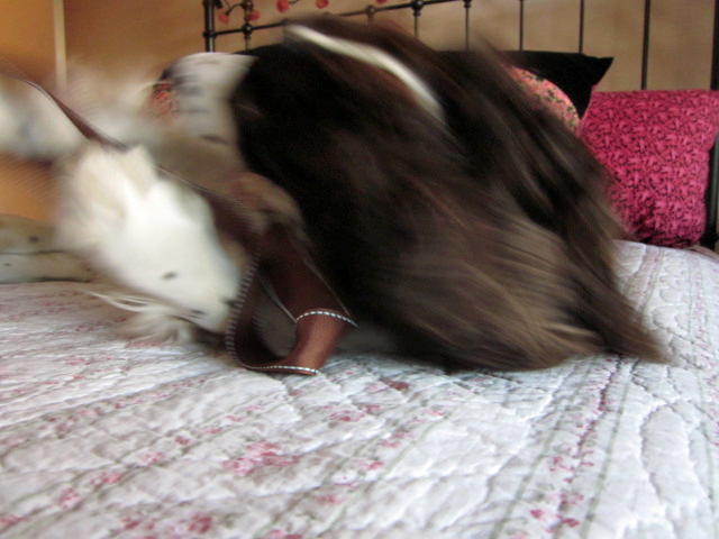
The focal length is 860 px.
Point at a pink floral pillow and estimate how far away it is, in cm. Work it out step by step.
Pixel: (547, 96)
Edge pixels: (512, 66), (579, 121)
Size in the image = √((579 − 512)² + (121 − 66)²) = 87 px
Physical size ≈ 19.1 cm
Depth = focal length × physical size / size in the image = 860 × 19.1 / 87 = 188.8 cm
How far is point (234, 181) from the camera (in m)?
1.360
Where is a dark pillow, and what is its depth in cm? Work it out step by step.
Pixel: (565, 72)
Edge pixels: (504, 53), (598, 82)
Size in the image = √((598 − 504)² + (82 − 53)²) = 98 px
Physical size ≈ 27.5 cm
Depth = focal length × physical size / size in the image = 860 × 27.5 / 98 = 241.3 cm
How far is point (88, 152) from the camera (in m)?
1.303
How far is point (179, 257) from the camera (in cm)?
134.4
